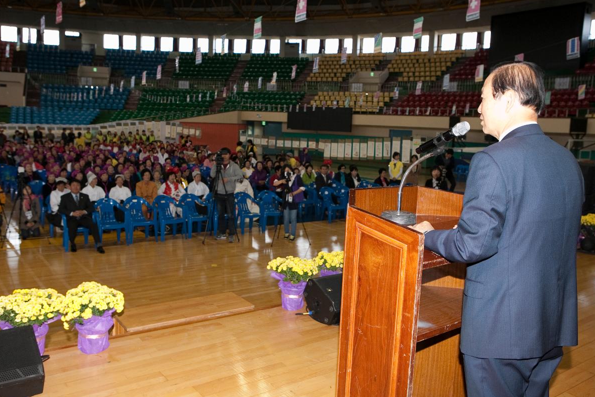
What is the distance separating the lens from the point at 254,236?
9.42 m

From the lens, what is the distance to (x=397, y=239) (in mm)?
1905

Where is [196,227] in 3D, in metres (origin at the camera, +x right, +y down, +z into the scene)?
(-1.92, 0.55, 9.92)

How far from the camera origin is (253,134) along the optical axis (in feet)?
90.6

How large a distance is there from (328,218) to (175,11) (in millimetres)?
27269

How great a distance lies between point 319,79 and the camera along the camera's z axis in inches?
1188

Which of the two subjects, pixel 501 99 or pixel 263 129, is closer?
pixel 501 99

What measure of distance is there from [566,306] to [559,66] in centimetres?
2350

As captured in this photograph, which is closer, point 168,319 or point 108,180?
point 168,319

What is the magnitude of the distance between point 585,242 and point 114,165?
32.4 feet

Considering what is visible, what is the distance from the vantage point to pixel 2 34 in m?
32.5

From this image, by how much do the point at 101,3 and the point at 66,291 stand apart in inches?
1221

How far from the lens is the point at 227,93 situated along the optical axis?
30873 mm

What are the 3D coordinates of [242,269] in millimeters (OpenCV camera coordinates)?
(-753, 976, 7191)

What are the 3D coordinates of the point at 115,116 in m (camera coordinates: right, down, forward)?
(-10.06, -4.50, 28.80)

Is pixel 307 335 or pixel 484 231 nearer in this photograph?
pixel 484 231

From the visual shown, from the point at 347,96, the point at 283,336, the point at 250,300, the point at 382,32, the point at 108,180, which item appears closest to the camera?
the point at 283,336

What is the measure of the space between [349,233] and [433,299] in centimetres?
63

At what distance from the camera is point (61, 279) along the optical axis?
6379mm

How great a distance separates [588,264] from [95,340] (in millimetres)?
6543

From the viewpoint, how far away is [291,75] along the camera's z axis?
31.6m

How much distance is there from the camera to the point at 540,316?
177cm

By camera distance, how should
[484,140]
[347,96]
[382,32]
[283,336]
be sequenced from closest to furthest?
[283,336] → [484,140] → [347,96] → [382,32]
